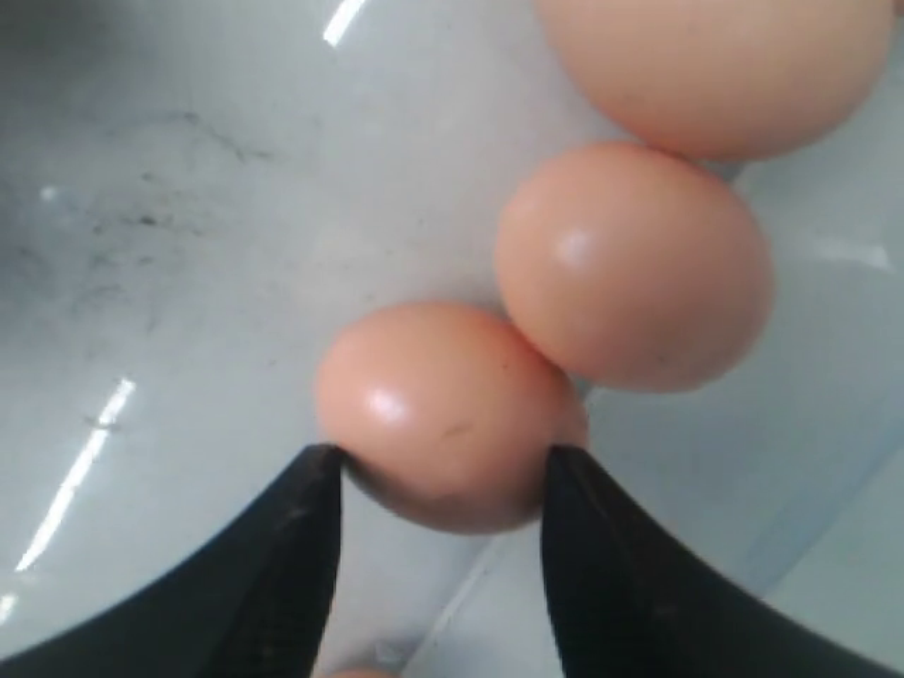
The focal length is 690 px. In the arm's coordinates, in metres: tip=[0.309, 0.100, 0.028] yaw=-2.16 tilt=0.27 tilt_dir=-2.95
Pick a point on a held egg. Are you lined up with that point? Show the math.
Held egg: pixel (441, 410)
Spot straight below the gripper: (447, 494)
Error right in the image ~ -0.002 m
Error up in the image ~ 0.017 m
Image right, in the arm's axes = (cos(yaw), sin(yaw)) = (cos(-2.16), sin(-2.16)) = (-0.556, -0.831)
Image up, in the arm's axes = (-sin(yaw), cos(yaw)) = (0.831, -0.556)
Move = error right * image right + error up * image up = -0.002 * (-0.556, -0.831) + 0.017 * (0.831, -0.556) = (0.015, -0.008) m
New position = tip + move = (0.309, 0.100) + (0.015, -0.008) = (0.324, 0.092) m
Distance to move = sqrt(0.015**2 + (-0.008)**2) = 0.017 m
Lined up (within 0.02 m)? 0.017 < 0.02, so yes
